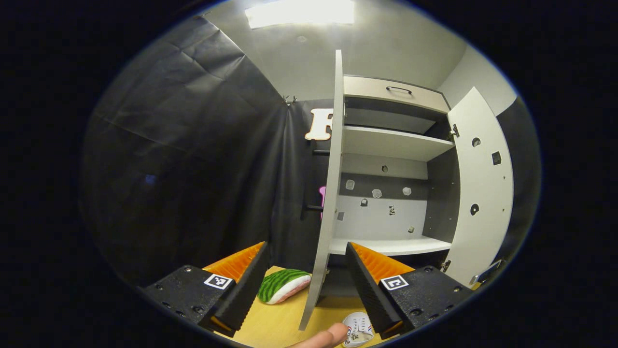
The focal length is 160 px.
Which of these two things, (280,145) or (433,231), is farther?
(280,145)

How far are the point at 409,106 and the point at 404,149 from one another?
0.703 feet

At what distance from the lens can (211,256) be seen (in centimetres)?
50.4

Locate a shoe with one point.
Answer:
[358,328]

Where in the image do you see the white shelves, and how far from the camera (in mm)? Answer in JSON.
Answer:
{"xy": [391, 142], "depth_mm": 544}

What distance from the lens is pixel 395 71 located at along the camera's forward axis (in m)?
1.33

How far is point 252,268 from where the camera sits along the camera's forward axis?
3.54 inches

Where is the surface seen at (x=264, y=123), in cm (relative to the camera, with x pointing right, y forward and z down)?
(-28.1, 88.2, -37.5)

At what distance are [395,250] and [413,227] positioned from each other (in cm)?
32.0

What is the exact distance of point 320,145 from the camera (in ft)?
3.31

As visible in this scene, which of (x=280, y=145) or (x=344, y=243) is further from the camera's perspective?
(x=280, y=145)

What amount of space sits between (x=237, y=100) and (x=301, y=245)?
0.98 m

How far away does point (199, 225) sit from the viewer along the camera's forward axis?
1.554 ft

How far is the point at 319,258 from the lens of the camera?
0.17 meters

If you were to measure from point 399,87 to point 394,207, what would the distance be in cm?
62.6

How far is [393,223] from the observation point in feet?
2.07

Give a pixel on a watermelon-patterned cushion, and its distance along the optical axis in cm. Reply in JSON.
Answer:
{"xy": [282, 285], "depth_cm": 38.7}

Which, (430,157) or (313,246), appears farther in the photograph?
(313,246)

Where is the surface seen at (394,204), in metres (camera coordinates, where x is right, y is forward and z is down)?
(0.406, 0.649, 0.153)

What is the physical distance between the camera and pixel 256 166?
864 millimetres
